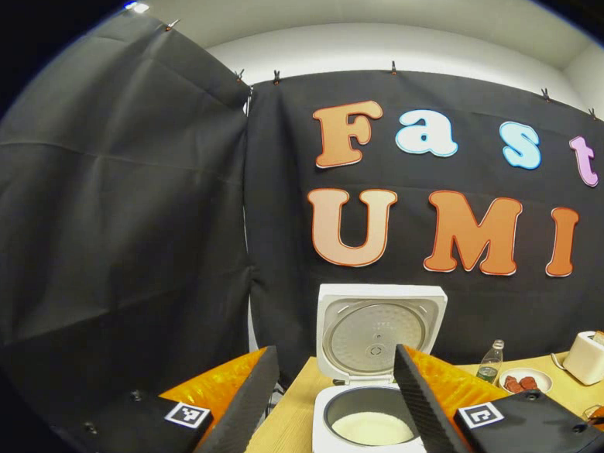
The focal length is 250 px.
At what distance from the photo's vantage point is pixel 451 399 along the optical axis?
6.5 cm

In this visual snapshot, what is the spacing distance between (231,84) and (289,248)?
91.4 cm

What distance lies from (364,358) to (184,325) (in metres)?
0.55

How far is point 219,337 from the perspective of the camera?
31.40 inches

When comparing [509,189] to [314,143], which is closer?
[509,189]

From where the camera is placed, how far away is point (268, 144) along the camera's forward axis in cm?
104.5

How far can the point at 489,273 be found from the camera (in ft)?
2.20

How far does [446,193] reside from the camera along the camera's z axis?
75.7 cm

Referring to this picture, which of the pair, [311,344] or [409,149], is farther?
[311,344]

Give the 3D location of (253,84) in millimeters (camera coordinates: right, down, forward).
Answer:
(-286, -871, 1121)

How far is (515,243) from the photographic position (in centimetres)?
64.1

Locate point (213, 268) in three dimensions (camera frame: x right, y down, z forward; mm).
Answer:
(-321, 162, 837)

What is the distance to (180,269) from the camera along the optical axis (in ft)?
2.27

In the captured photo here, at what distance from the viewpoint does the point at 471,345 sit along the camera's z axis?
2.159 ft

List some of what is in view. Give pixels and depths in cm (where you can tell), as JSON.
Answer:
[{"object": "bottle", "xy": [490, 362], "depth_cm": 39.3}, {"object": "rice cooker", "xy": [373, 425], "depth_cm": 34.3}, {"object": "plate", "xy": [523, 380]}, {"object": "toaster", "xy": [590, 355]}]

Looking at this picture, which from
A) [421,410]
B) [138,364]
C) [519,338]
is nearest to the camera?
[421,410]

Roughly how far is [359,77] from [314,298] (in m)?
1.13

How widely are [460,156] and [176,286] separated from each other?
3.568ft
